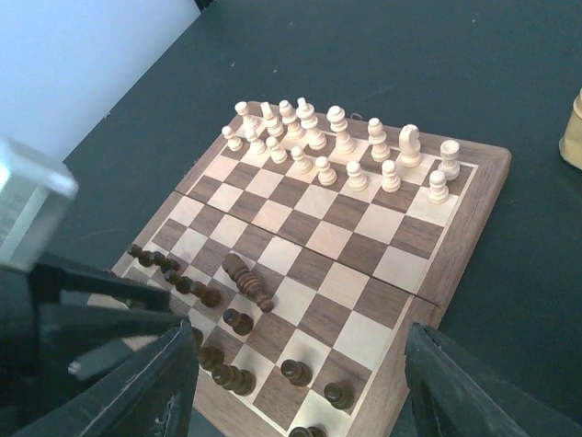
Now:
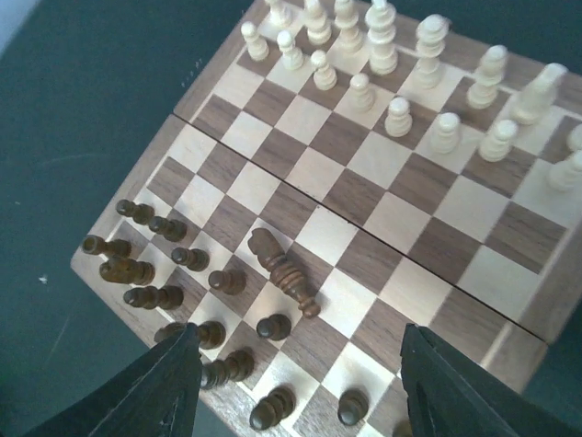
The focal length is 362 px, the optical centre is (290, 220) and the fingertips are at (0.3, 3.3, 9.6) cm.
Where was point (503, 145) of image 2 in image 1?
[392, 178]
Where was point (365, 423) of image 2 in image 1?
[309, 390]
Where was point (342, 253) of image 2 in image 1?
[291, 265]
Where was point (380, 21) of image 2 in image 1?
[304, 113]
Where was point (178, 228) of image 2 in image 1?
[172, 263]
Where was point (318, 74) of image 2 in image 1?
[272, 153]
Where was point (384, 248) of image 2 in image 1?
[320, 258]
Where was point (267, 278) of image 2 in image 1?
[236, 291]
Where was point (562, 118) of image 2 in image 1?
[433, 161]
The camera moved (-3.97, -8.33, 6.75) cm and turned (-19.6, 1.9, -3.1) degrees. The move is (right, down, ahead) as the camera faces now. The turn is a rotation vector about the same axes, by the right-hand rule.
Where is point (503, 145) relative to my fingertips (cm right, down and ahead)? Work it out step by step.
Match in image 1: (392, 178)
Lens distortion: small
With the camera's turn undone = (392, 178) rotated by (19.6, -1.9, 3.1) degrees = (395, 49)
Parallax in x = 395 − 503 = -108 px
Pixels from centre = 395 − 290 = 105 px
Depth = (focal length × move right − pixels from centre × move ahead) ÷ parallax = (362 × (-3.97) − 105 × 6.75) ÷ (-108) = (-1437.14 − 708.75) ÷ (-108) = -2145.89 ÷ (-108) = 19.9 cm
Right of the camera ≈ 11.9 cm
Down from the camera ≈ -4.2 cm
Offset = (right, down, depth) − fingertips = (11.9, -4.2, 19.9) − (0.3, 3.3, 9.6) = (11.6, -7.5, 10.3) cm
Is that point where the fingertips would close? no
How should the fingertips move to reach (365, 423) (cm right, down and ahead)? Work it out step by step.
Match in image 1: (309, 390)
Lens distortion: small
With the camera's turn undone = (309, 390) rotated by (19.6, -1.9, 3.1) degrees = (290, 256)
Parallax in y = 256 − 423 = -167 px
Pixels from centre = 256 − 220 = 36 px
Depth = (focal length × move down − pixels from centre × move ahead) ÷ parallax = (362 × (-8.33) − 36 × 6.75) ÷ (-167) = (-3015.46 − 243) ÷ (-167) = -3258.46 ÷ (-167) = 19.5 cm
Right of the camera ≈ 4.1 cm
Down from the camera ≈ 11.1 cm
Offset = (right, down, depth) − fingertips = (4.1, 11.1, 19.5) − (0.3, 3.3, 9.6) = (3.8, 7.8, 9.9) cm
Is that point where the fingertips would close? no
